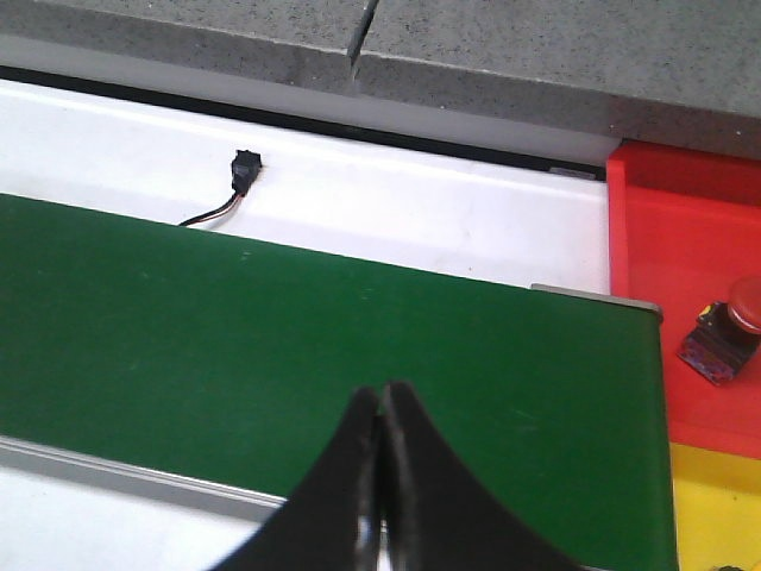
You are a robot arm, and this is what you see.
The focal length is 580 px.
Question: Do I correct left or right to get aligned with the yellow tray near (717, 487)?
Answer: right

Question: Do I correct left or right to get aligned with the red button?
Answer: right

Question: In gripper-forward terms, how far away is the yellow tray from the tips? Report lengths in cm. Roughly is fine. Leave out the unit.
Answer: 19

Question: Along the gripper's own up/down axis, how far is the yellow tray from the gripper's pointing line? Report lengths in cm. Roughly is fine.
Answer: down by 18

